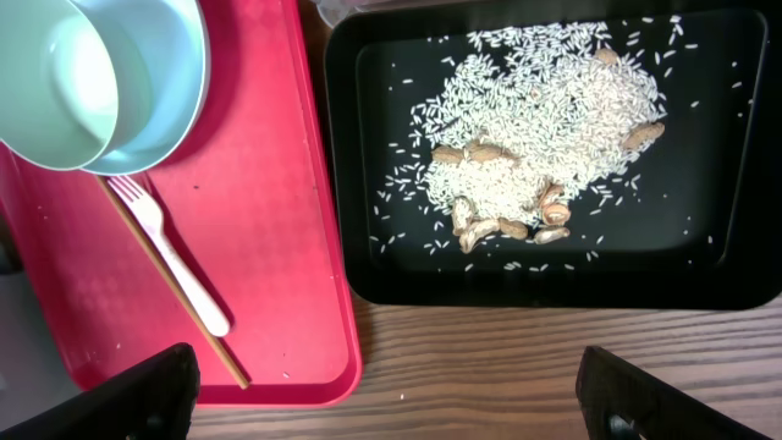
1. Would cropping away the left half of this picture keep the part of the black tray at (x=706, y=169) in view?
Yes.
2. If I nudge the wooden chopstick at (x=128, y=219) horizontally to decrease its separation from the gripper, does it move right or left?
Right.
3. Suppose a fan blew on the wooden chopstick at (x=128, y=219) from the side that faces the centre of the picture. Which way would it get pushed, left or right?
Left.
